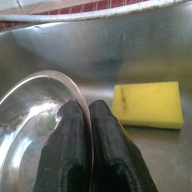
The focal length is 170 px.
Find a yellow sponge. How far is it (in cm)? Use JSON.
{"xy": [147, 104], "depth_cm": 24.1}
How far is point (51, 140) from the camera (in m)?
0.069
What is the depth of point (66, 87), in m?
0.113
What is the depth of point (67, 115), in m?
0.079
